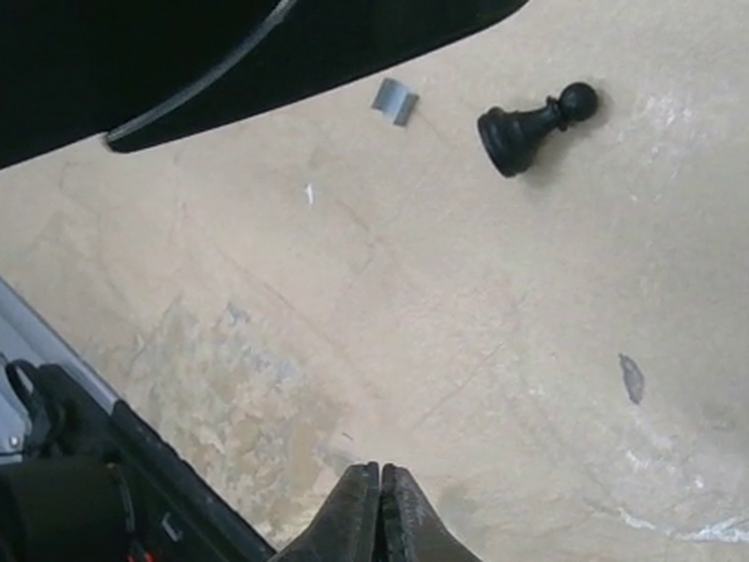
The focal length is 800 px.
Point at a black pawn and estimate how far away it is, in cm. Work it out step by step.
Position in the image: (515, 132)
Edges: (490, 154), (578, 82)
Size in pixels = sqrt((578 - 490)^2 + (154 - 82)^2) = 114 px
True size: about 3.1 cm
Depth = focal length * true size / size in pixels = 800 * 3.1 / 114 = 21.8 cm
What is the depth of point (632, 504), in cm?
22.9
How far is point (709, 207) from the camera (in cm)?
20.8
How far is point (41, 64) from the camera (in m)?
0.094
